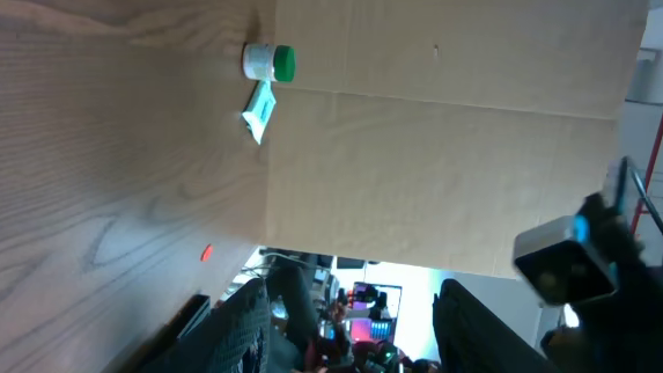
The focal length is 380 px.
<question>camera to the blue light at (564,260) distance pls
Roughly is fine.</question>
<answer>0.21m</answer>
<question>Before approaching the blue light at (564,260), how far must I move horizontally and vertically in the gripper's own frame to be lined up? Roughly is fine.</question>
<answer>right by 0.12m; down by 0.07m</answer>
